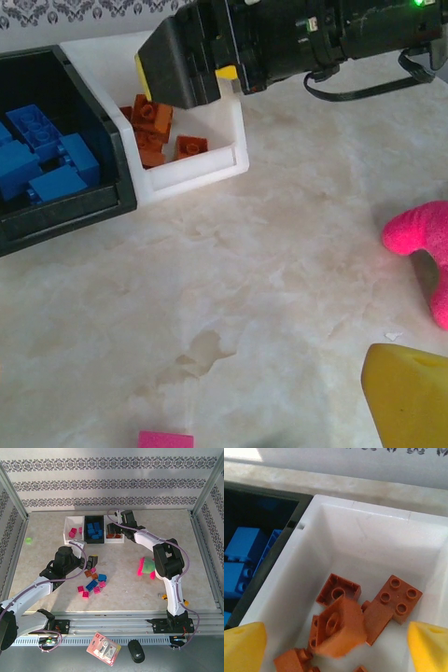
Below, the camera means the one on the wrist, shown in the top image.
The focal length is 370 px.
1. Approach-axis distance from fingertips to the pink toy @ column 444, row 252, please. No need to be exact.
Moving straight along its axis, the tool tip reaches the level of the pink toy @ column 444, row 252 after 0.19 m.
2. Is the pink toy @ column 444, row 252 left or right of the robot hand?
Aligning the TCP with the pink toy @ column 444, row 252 requires a shift to the right.
